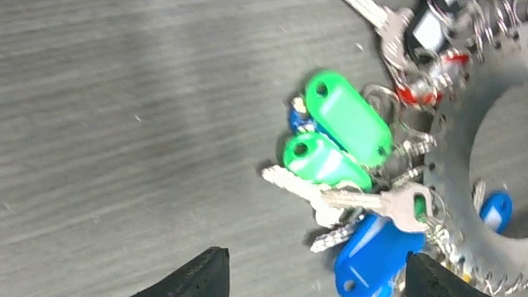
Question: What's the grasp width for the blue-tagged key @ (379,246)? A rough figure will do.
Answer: 0.03 m.

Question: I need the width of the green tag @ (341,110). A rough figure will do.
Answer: 0.02 m.

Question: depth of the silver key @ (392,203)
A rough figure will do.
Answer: 0.21 m.

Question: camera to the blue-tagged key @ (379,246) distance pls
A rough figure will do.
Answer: 0.22 m.

